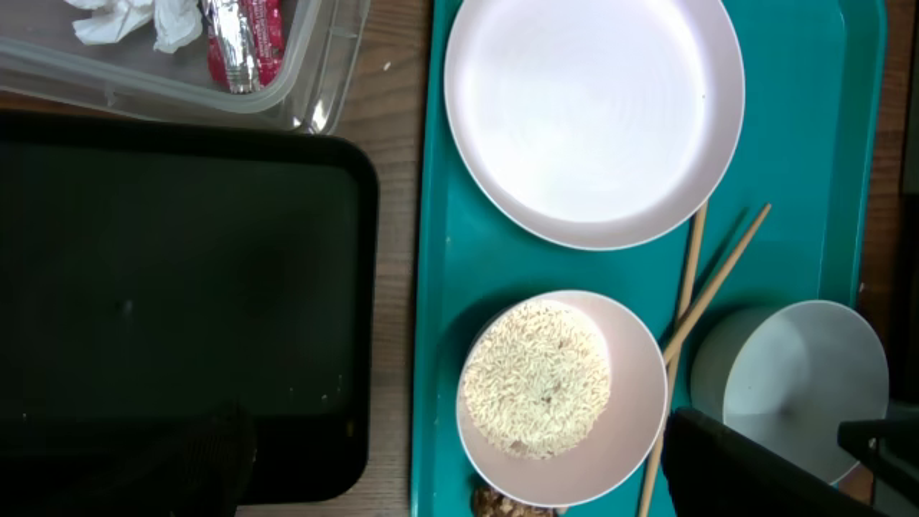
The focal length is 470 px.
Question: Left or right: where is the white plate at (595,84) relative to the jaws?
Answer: Right

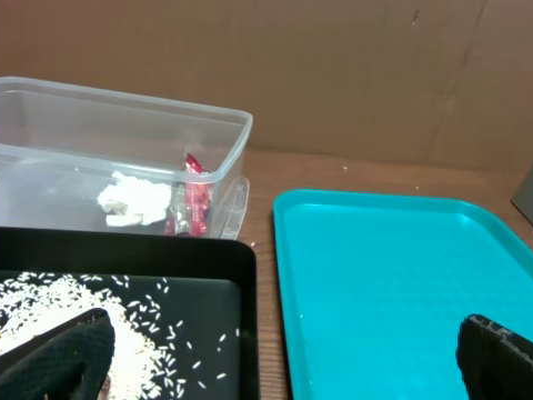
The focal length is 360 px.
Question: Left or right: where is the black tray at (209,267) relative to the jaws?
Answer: Left

